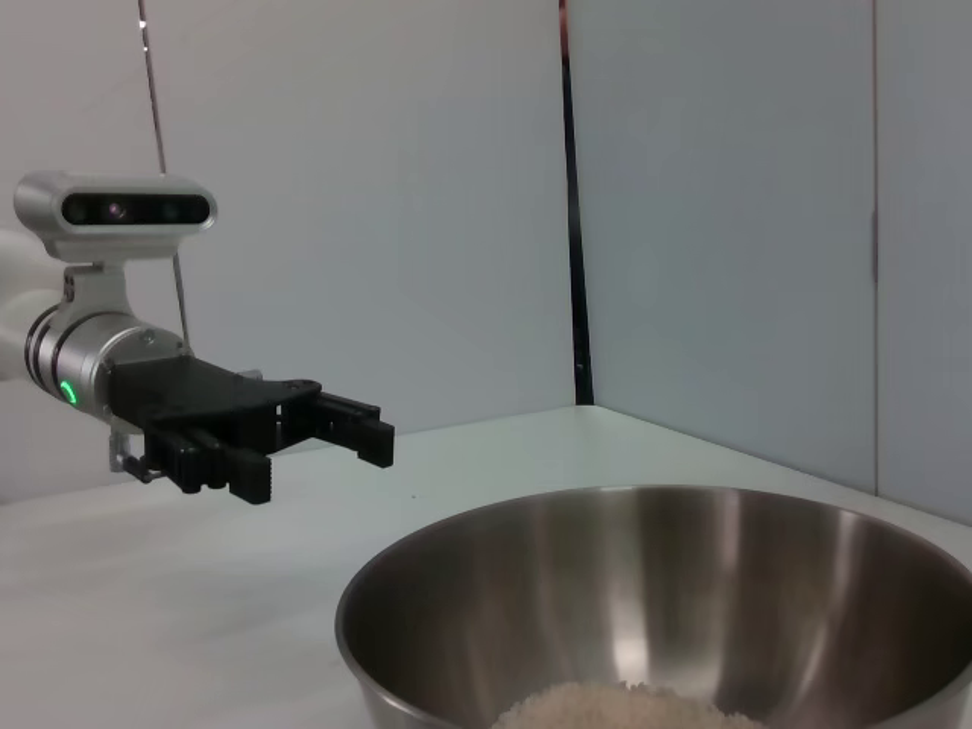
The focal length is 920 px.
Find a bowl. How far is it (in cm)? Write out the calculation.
Pixel: (729, 564)
Endpoints: (653, 486), (653, 684)
Size in pixels = 684 − 486 = 198 px
Physical size ≈ 8.5 cm
Depth = focal length × physical size ÷ size in pixels = 920 × 8.5 ÷ 198 = 39.5 cm
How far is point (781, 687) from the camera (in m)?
0.371
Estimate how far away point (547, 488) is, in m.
0.738
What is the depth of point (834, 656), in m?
0.357
